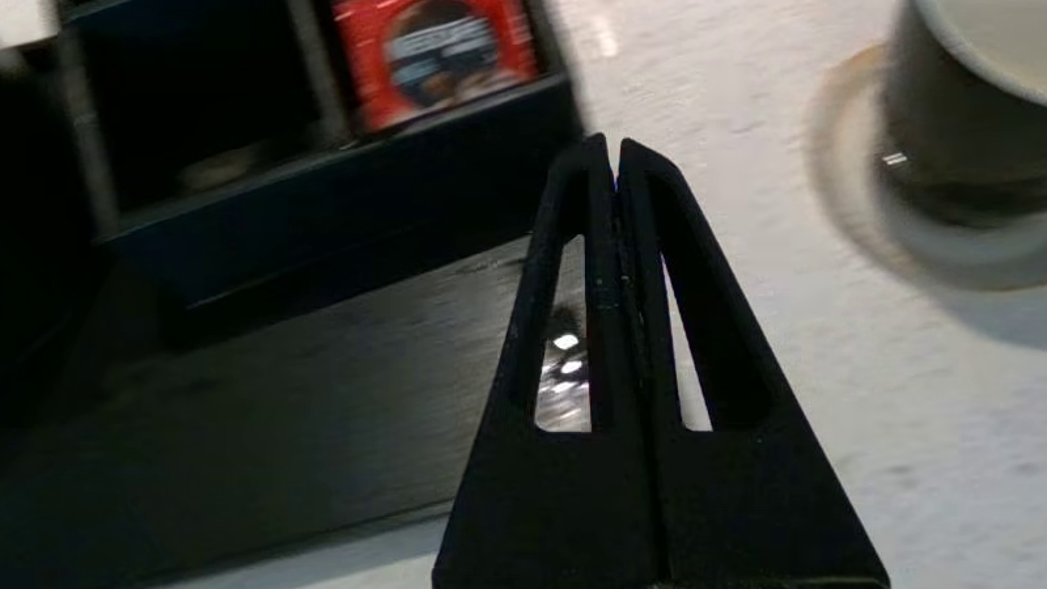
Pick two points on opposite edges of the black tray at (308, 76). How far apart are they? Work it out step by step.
Real size: about 16.5 cm
Edge pixels: (82, 150), (545, 0)
Size in the image = sqrt((545 - 82)^2 + (150 - 0)^2) = 487 px
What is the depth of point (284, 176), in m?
0.273
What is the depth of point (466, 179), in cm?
31.3
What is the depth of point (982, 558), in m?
0.263
